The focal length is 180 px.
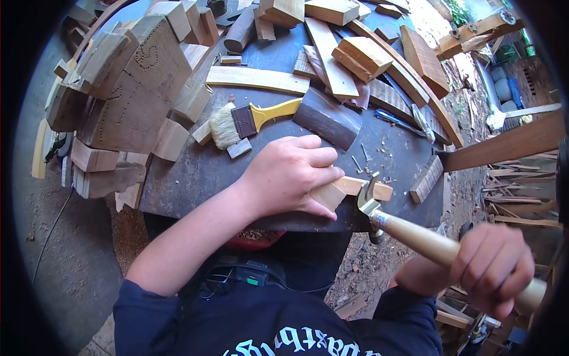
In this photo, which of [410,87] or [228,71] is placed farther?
[410,87]

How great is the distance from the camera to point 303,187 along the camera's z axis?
19.9cm

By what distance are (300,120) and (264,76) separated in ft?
0.302

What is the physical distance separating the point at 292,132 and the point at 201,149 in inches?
5.36

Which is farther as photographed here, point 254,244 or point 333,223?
point 254,244

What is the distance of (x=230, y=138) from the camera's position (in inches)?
9.13

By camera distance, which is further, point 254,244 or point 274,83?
point 254,244

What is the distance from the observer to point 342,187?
0.823ft

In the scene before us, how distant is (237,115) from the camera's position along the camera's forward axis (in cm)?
22.1

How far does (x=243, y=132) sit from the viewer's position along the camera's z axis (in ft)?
0.784

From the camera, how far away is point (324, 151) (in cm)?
20.8

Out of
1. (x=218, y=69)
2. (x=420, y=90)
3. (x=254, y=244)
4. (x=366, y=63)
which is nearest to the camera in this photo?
(x=366, y=63)

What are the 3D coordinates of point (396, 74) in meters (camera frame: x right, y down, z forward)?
(0.203, -0.209, 0.268)

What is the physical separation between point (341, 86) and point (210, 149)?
21.0 centimetres

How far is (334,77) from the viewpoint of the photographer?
231mm

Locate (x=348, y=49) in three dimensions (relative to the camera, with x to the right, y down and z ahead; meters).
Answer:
(0.083, -0.197, 0.209)

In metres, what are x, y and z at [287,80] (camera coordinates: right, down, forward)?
(-0.008, -0.157, 0.253)

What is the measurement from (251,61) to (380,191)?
0.298 m

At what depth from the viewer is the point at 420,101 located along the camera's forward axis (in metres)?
0.266

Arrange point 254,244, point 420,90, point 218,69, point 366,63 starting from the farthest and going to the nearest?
point 254,244
point 420,90
point 218,69
point 366,63

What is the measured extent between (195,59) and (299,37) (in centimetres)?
19.3

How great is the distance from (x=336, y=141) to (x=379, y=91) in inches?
5.17

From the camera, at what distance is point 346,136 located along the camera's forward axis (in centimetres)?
25.8
